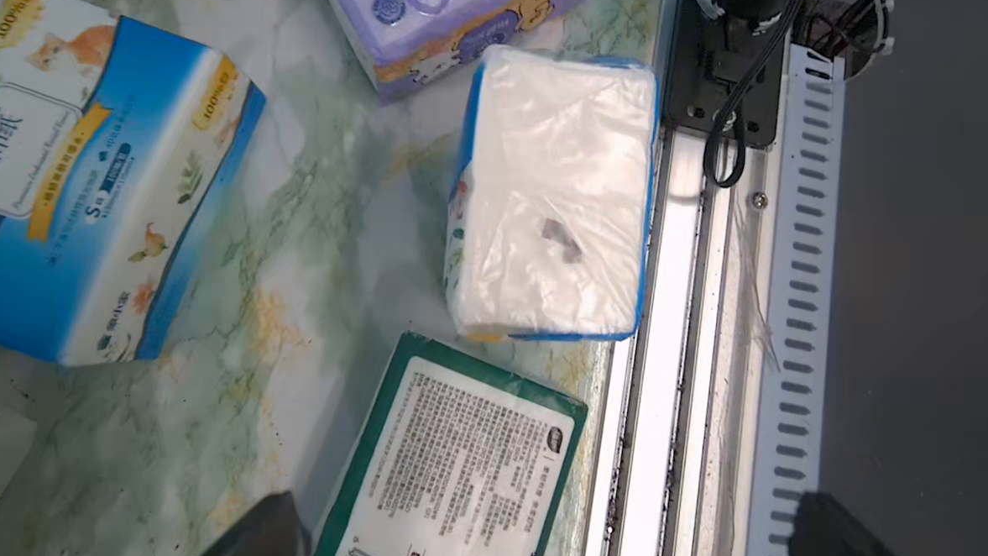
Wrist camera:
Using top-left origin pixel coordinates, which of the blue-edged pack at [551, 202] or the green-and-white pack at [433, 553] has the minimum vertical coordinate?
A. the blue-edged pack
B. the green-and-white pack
A
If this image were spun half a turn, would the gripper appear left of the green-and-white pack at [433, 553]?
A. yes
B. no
A
